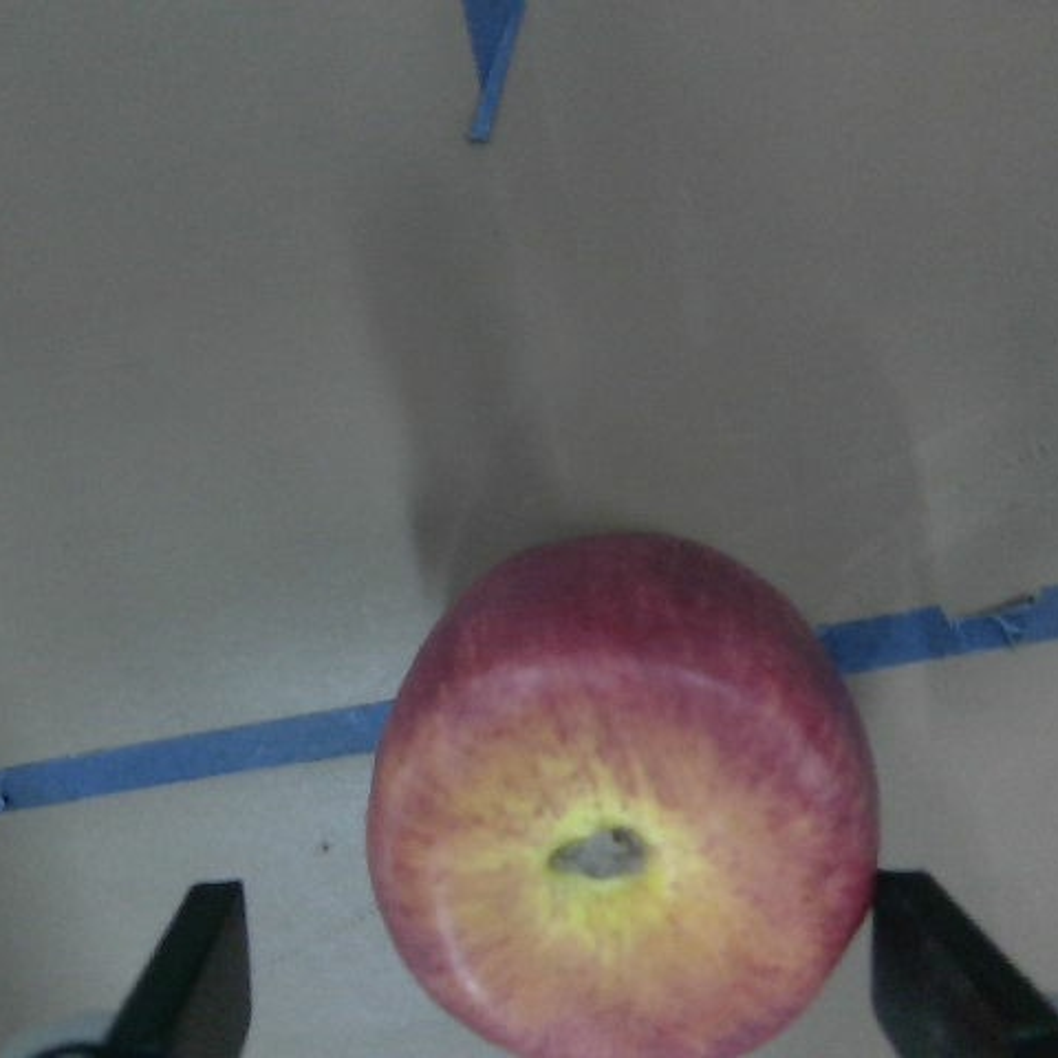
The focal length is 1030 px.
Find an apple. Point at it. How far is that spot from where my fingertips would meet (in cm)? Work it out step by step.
Where the fingertips would meet: pixel (551, 898), depth ≈ 16.0 cm
Apple: pixel (620, 794), depth ≈ 13.2 cm
Forward = object depth - fingertip depth = 13.2 - 16.0 = -2.8 cm
Right of the fingertips ≈ 0.7 cm
Down from the fingertips ≈ -2.4 cm
Total distance = √(forward² + right² + down²) = √((-2.8)² + 0.7² + (-2.4)²) = 3.8 cm
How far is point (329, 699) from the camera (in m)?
0.200
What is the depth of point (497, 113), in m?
0.168
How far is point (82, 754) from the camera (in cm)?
21.2
